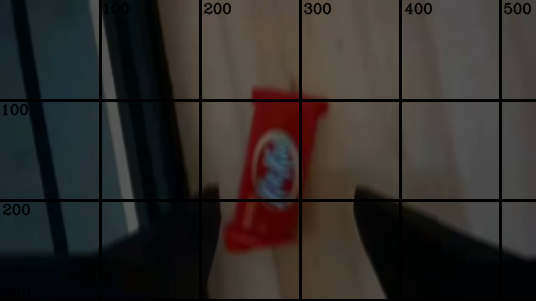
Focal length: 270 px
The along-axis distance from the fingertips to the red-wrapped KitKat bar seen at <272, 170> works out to 0.5 inches.
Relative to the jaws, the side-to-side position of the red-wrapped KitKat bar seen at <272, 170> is 0.4 inches left.
